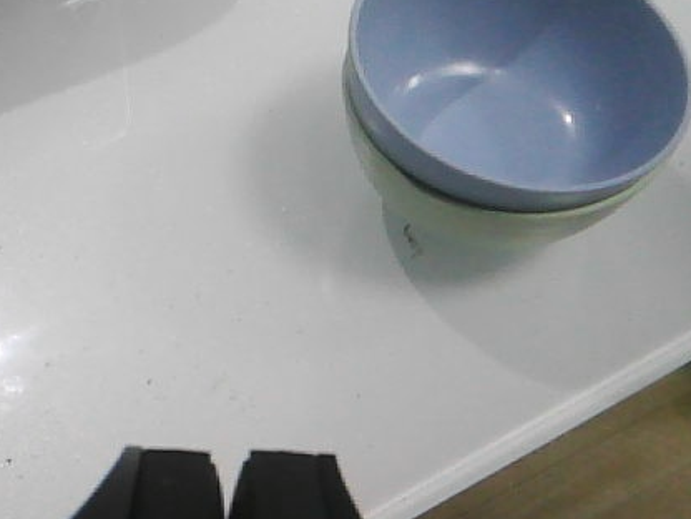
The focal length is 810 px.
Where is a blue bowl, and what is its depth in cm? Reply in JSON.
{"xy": [522, 87], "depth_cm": 37.3}
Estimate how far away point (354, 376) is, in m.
0.331
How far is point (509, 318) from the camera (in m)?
0.341
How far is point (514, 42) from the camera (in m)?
0.371
